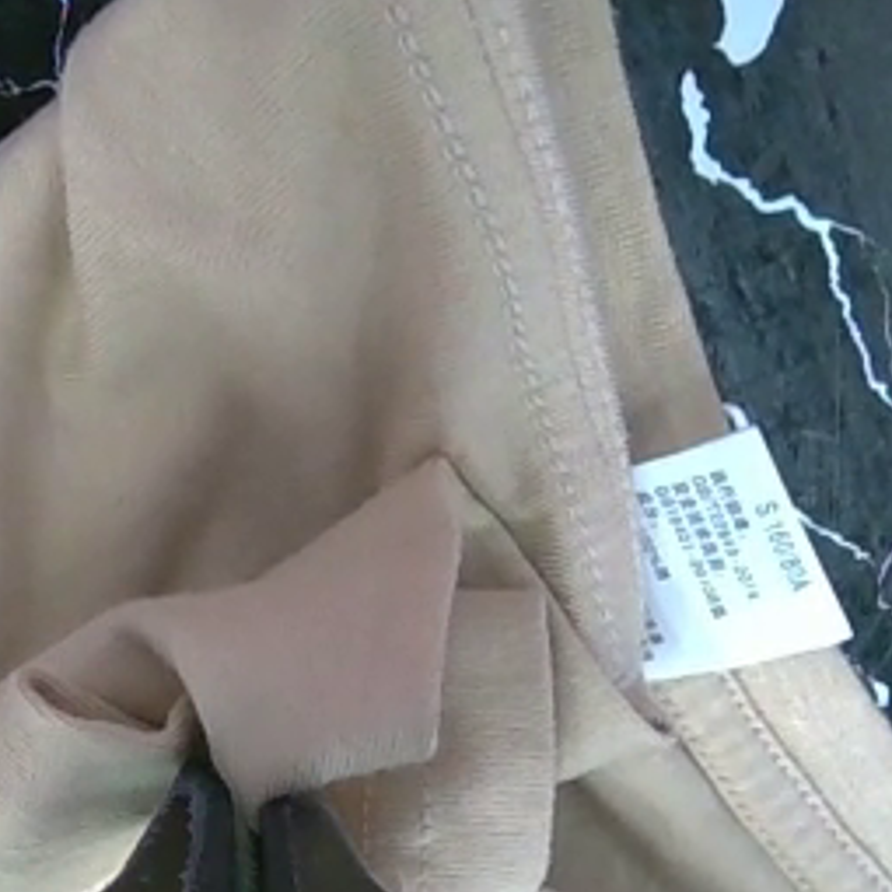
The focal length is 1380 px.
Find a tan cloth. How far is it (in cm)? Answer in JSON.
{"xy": [229, 421], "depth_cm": 17.3}
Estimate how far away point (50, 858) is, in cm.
16.3
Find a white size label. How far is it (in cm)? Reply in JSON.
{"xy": [732, 575], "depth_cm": 17.4}
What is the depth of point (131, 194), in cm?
16.0
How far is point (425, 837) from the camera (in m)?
0.153
